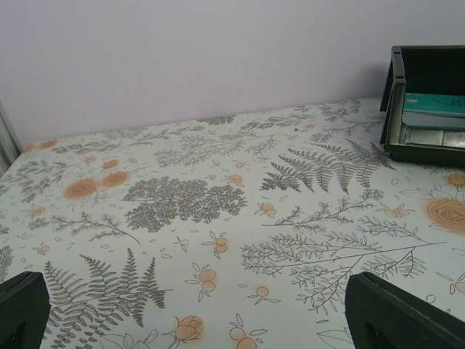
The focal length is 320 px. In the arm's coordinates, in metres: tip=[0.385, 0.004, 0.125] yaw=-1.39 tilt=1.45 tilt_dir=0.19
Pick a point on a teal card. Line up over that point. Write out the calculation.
Teal card: at (449, 105)
Where the gripper would land: below the image
Gap right in the image ≈ 0.290 m
Gap up in the image ≈ 0.299 m
Image right, in the arm's axes = (cos(yaw), sin(yaw)) = (cos(-1.39), sin(-1.39)) = (0.180, -0.984)
Image up, in the arm's axes = (-sin(yaw), cos(yaw)) = (0.984, 0.180)
Move = gap right · image right + gap up · image up = 0.290 · (0.180, -0.984) + 0.299 · (0.984, 0.180) = (0.346, -0.232) m
Target = tip + move = (0.385, 0.004) + (0.346, -0.232) = (0.731, -0.228) m
Distance to move = √(0.346² + (-0.232)²) = 0.417 m
Lined up already (within 0.02 m)? 0.417 ≥ 0.02, so no
